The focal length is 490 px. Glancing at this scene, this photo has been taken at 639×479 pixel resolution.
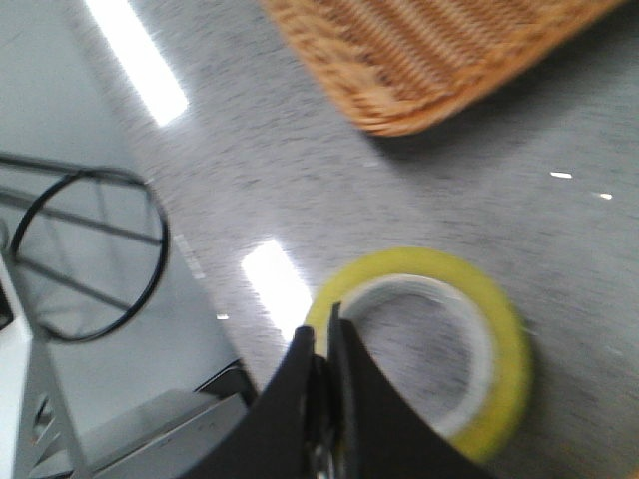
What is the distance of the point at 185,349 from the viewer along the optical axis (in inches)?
47.32

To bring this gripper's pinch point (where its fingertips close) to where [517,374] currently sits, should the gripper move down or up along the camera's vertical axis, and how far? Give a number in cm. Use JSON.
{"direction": "down", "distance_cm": 3.4}

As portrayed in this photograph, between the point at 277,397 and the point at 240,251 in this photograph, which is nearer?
the point at 277,397

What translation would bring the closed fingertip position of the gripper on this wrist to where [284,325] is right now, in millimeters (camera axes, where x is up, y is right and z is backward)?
(-28, -23, -183)

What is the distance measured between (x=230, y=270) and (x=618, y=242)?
8.94 inches

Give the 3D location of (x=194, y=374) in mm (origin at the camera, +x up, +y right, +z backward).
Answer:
(-351, -292, -1181)

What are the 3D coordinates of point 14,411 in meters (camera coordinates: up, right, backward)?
(-0.166, -0.273, -0.447)

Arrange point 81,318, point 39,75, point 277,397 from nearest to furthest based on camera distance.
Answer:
point 277,397 < point 81,318 < point 39,75

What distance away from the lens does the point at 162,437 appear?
2.465 ft

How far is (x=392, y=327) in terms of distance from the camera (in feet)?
0.939

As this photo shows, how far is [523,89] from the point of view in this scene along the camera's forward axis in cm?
30.7

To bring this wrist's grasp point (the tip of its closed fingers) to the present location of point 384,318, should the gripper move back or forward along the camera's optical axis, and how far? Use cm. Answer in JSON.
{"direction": "forward", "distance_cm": 17.2}

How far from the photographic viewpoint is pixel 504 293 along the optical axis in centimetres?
27.8

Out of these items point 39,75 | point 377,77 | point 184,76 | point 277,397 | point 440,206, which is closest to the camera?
point 277,397

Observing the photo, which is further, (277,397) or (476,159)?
(476,159)

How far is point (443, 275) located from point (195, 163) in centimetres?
19.3

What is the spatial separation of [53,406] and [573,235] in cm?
50.1

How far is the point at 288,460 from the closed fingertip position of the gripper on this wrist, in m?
0.052

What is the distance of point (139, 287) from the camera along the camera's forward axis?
49.73 inches

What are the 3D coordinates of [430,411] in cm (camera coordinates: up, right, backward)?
(-10.0, 6.3, -27.0)

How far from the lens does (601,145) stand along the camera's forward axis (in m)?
0.289

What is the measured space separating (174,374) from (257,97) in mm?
1000

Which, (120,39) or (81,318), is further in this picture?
(81,318)

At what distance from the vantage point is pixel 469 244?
290 mm

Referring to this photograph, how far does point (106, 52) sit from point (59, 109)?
46.91 inches

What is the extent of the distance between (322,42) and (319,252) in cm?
12.6

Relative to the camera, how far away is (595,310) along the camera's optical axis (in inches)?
10.48
